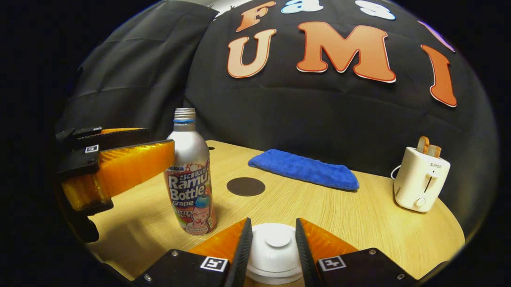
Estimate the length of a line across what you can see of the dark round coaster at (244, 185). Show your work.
Actual span ≈ 10.0 cm
Edge pixels: (226, 186), (265, 186)
Span in the image = 265 − 226 = 39 px
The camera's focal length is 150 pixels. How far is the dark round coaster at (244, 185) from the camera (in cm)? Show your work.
Distance from the camera = focal length × actual span ÷ span in the image = 150 × 10.0 ÷ 39 = 38.5 cm
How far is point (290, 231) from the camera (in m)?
0.14
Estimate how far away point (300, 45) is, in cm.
43.5
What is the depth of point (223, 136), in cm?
74.4
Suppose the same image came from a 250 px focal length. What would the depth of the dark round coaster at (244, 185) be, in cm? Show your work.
Distance from the camera = focal length × actual span ÷ span in the image = 250 × 10.0 ÷ 39 = 64.1 cm
